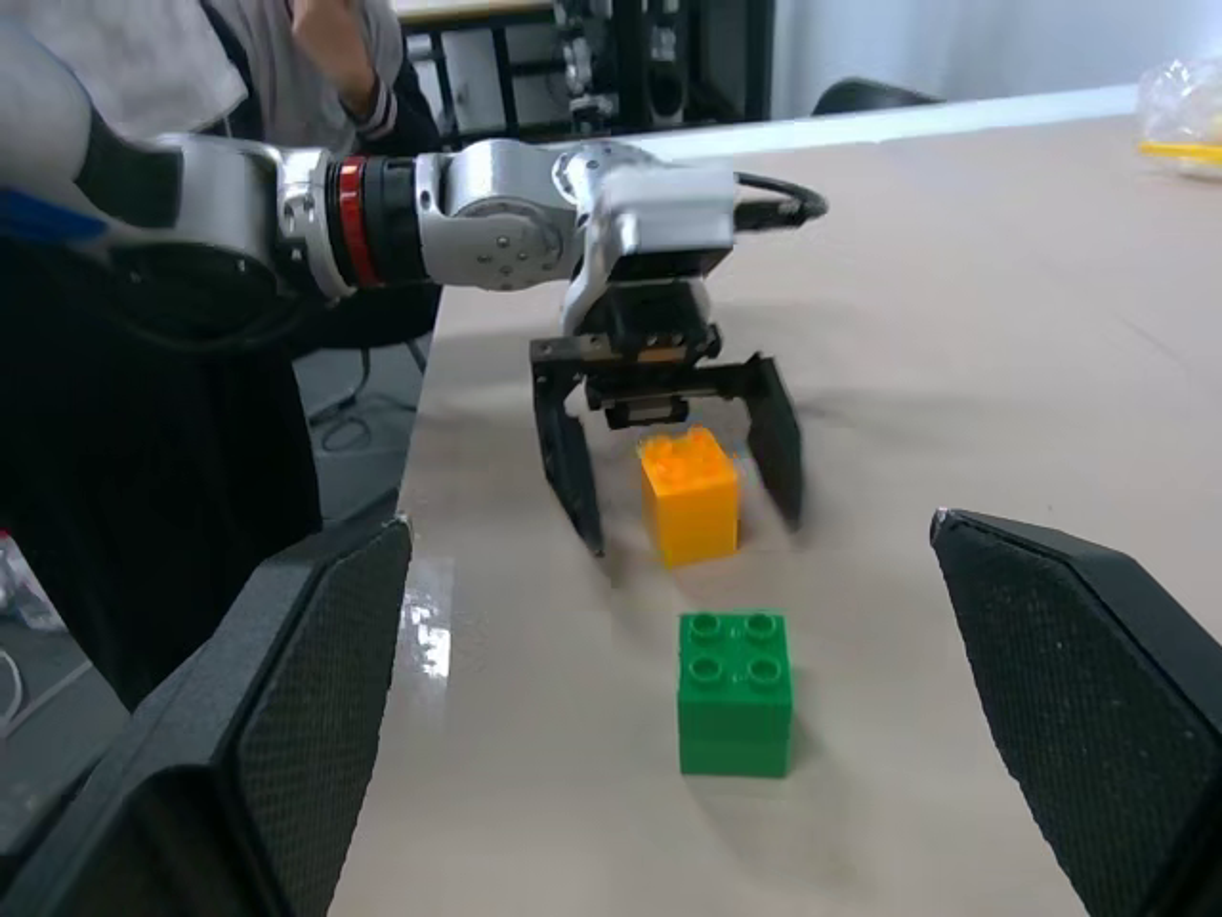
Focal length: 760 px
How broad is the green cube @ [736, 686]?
0.030 m
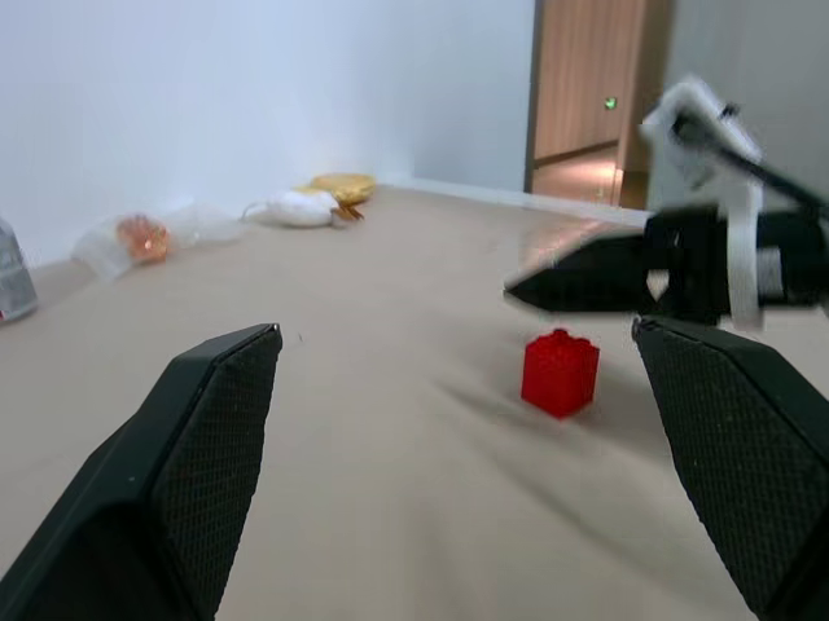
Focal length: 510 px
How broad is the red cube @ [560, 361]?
0.041 m
